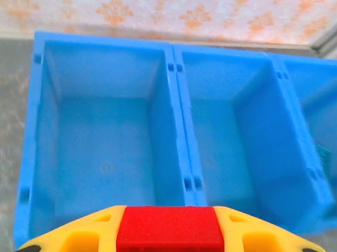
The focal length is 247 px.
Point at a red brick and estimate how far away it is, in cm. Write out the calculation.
Position in the image: (170, 234)
Edges: (116, 242), (223, 242)
Size in pixels = 223 - 116 = 107 px
Actual size ≈ 2.8 cm
Distance = focal length × actual size / size in pixels = 247 × 2.8 / 107 = 6.5 cm
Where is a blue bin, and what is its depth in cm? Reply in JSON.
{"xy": [176, 104], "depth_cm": 26.8}
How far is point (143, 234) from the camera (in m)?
0.064
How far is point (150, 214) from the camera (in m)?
0.072
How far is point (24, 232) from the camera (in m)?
0.187
